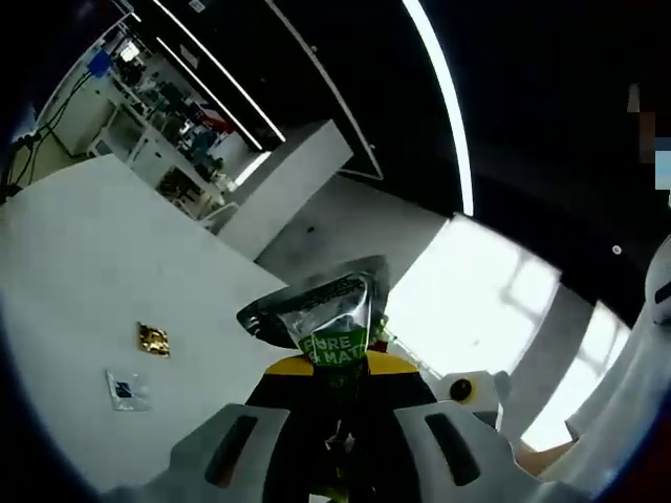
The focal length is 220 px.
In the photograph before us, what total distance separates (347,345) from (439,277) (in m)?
2.650

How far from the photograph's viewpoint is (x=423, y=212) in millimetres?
2986

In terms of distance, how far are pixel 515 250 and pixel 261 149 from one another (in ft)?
18.417

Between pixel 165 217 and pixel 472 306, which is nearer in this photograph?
pixel 165 217

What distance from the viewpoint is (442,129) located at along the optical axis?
2059 mm

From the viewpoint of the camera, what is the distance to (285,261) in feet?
11.666

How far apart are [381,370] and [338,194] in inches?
155.51

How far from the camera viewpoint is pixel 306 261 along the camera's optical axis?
11.099ft

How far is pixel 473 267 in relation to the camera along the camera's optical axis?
90.69 inches

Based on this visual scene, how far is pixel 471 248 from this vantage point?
2.420 m

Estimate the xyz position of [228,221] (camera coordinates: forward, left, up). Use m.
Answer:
(2.603, 1.450, 0.383)

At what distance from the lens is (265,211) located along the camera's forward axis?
9.409 ft

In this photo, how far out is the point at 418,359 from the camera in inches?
82.29

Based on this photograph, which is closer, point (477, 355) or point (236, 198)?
point (477, 355)

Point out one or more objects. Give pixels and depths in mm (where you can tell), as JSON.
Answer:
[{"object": "shiny silver pouch", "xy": [327, 314], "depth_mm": 107}, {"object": "small gold packet", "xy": [153, 339]}, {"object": "little flat sachet", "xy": [125, 389]}, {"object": "white table", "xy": [84, 283]}]

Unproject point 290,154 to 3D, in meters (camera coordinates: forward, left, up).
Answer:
(2.702, 0.652, 1.281)

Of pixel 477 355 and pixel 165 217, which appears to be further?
pixel 477 355

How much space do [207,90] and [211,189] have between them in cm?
316.6
